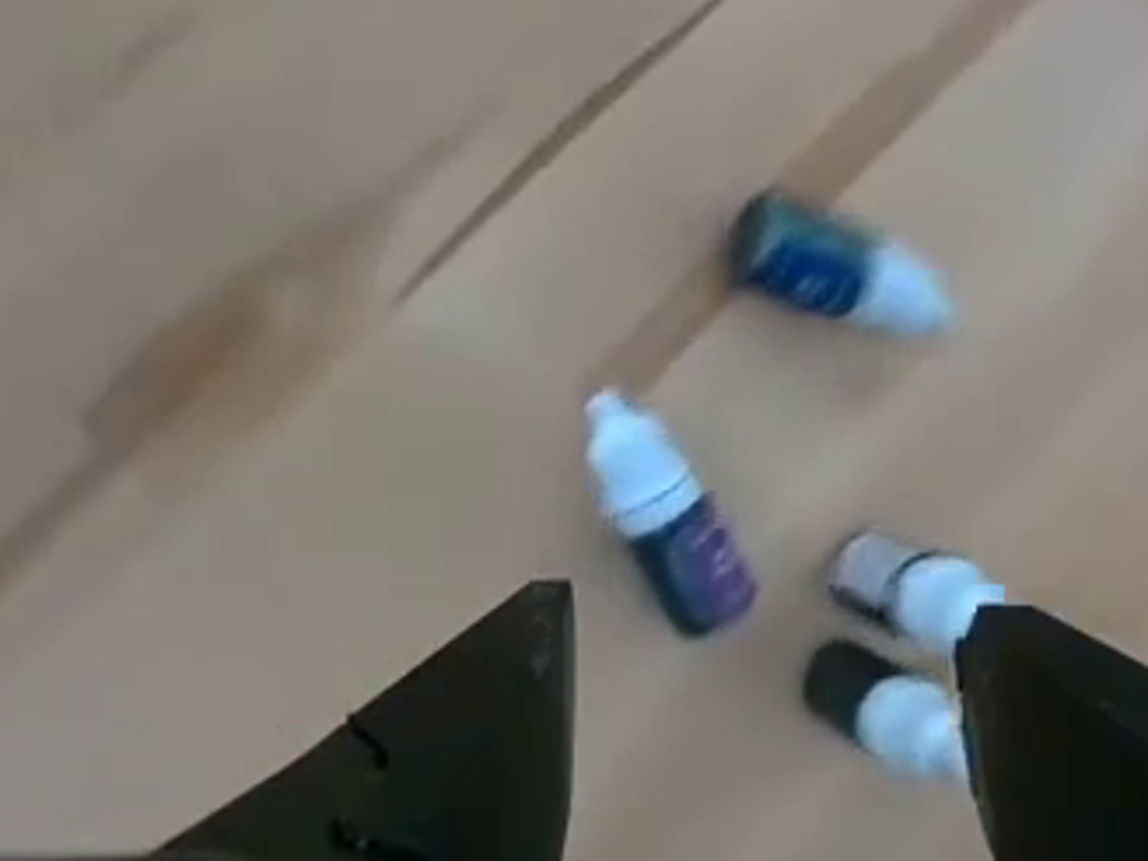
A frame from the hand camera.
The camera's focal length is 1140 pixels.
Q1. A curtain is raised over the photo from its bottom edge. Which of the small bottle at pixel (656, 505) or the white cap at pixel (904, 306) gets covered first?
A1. the small bottle

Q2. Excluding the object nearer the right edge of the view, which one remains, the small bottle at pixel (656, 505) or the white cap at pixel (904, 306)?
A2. the small bottle

